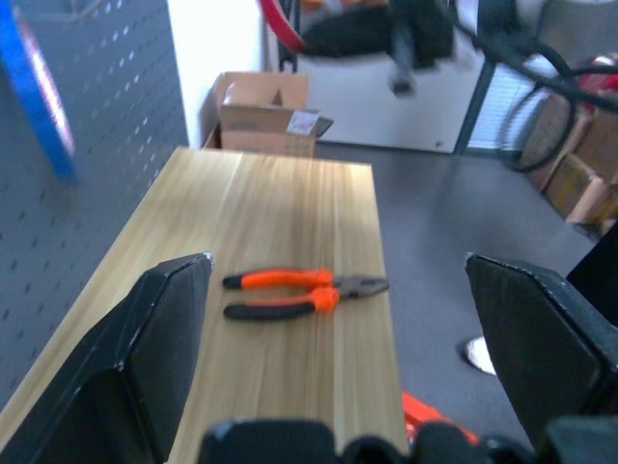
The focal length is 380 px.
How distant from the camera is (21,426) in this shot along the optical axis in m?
0.053

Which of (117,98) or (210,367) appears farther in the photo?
(117,98)

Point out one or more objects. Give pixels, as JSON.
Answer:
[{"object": "cardboard box", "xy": [266, 114]}]

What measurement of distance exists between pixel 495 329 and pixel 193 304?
0.234 ft

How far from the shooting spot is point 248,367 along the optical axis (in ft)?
0.998

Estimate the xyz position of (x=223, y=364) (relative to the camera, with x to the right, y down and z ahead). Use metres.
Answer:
(-0.068, 0.105, 0.304)

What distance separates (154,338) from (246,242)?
0.340 m

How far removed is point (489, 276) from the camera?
93mm

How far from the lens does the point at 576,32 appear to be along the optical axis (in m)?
0.253

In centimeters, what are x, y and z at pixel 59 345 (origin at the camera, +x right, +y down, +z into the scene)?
(-20.0, 9.0, 30.3)

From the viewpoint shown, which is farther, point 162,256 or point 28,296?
point 162,256

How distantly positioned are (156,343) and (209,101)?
1214mm

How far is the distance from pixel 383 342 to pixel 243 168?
11.48 inches

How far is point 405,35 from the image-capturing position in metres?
0.243

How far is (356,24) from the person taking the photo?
0.802 feet

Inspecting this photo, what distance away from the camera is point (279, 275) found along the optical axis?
1.181 feet

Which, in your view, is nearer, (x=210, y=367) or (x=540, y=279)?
(x=540, y=279)

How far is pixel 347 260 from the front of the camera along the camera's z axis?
0.397 metres
